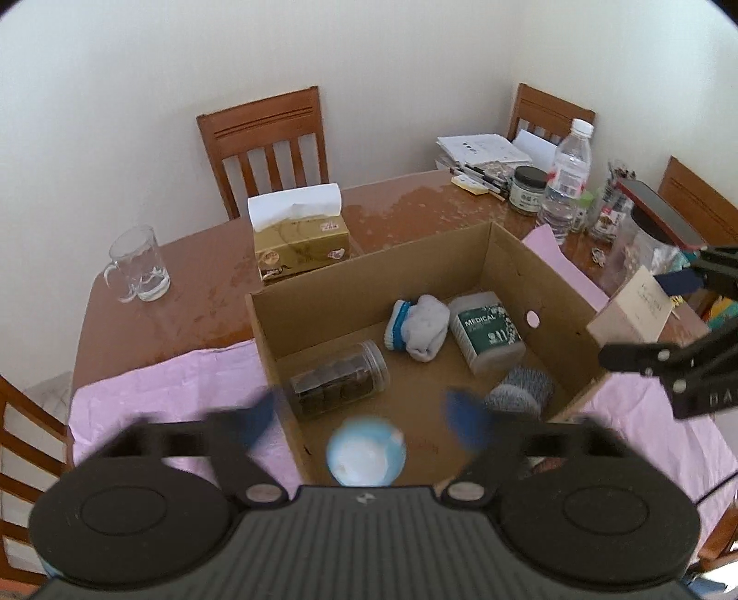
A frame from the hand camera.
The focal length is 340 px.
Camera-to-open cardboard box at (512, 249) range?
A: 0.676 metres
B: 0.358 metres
B
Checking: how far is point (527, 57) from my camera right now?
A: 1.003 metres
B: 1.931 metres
A
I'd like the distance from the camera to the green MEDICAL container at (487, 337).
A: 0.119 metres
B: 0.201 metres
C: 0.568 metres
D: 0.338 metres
D
